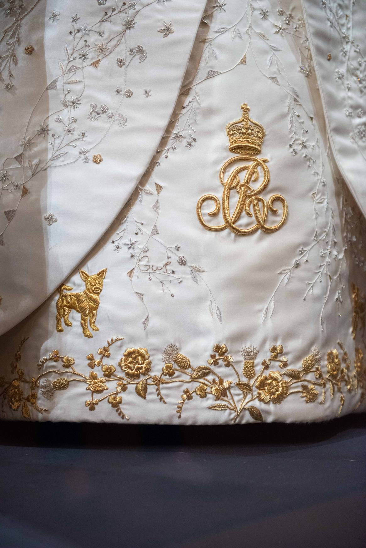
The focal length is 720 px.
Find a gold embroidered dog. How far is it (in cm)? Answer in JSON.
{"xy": [81, 302], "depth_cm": 83.2}
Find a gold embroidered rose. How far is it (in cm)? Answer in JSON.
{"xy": [271, 388], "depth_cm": 81.7}
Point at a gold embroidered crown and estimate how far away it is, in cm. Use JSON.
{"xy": [245, 134], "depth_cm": 84.2}
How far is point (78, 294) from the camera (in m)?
0.836
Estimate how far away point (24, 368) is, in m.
0.841
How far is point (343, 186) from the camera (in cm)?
90.0
